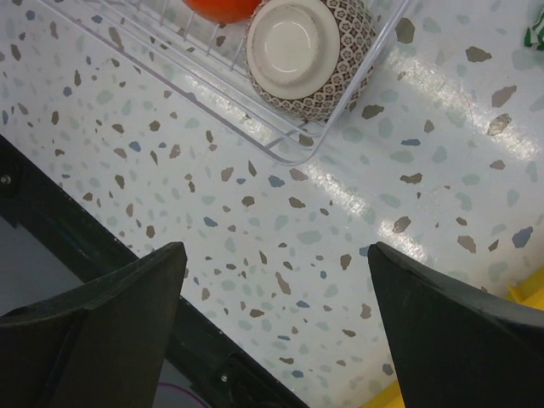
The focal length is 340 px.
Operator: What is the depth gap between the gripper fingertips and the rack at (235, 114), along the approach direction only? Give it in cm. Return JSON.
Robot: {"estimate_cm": 22.7}
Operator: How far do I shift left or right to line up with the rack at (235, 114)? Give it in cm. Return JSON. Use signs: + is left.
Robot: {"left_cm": 4.6}
